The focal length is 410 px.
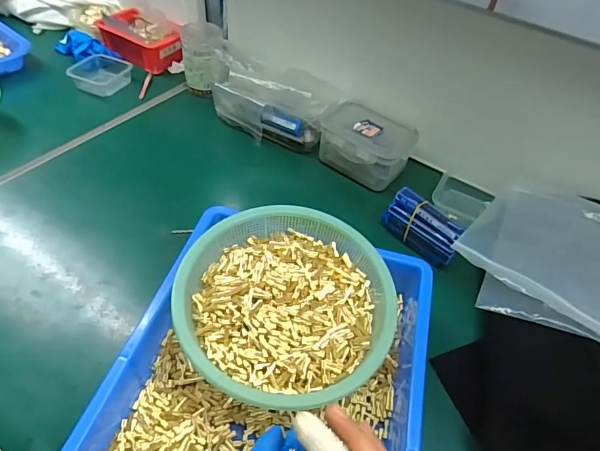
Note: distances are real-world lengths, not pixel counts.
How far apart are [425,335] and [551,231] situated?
8.78 inches

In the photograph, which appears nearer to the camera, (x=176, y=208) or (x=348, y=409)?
(x=348, y=409)

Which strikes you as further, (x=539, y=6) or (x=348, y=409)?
(x=539, y=6)

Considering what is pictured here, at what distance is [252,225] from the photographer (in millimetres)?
414

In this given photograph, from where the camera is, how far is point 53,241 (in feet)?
1.556

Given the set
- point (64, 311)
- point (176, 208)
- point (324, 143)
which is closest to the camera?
point (64, 311)

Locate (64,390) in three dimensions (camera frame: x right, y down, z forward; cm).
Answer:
(-21.2, 14.8, 37.3)

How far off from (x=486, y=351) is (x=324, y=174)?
320 mm

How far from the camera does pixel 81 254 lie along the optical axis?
0.469 m

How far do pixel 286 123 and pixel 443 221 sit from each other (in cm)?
26.6

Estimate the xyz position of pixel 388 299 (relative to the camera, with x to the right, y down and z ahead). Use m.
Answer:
(0.078, 0.065, 0.365)

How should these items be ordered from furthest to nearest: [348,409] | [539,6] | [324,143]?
[539,6] > [324,143] > [348,409]

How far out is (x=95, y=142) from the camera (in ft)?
1.932

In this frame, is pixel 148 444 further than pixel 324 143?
No

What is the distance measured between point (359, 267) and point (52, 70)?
0.669 m

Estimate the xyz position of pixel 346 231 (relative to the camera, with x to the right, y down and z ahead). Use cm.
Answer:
(4.6, 0.6, 40.3)

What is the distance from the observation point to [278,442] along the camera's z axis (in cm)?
27.4

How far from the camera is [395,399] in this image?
14.72 inches

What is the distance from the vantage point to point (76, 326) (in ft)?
1.343

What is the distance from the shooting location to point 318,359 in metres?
0.332

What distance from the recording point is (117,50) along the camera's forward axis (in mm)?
769

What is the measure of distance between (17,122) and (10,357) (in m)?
0.397

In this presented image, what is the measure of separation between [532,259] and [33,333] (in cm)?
52.5
